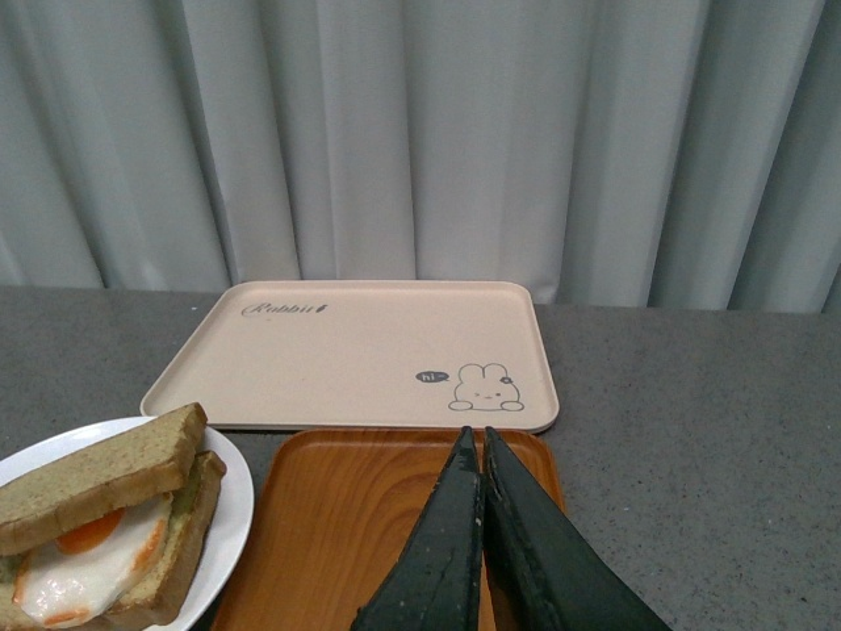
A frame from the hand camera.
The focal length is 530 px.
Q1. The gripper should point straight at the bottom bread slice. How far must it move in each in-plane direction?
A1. Left: 6.0 inches / down: 7.8 inches.

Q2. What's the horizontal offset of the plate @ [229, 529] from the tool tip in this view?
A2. Left: 5.2 inches.

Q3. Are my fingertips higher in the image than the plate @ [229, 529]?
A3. Yes.

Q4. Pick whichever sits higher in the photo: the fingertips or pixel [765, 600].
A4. The fingertips.

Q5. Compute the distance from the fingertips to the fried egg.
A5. 11.9 inches.

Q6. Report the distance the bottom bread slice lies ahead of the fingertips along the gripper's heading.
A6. 3.5 inches.

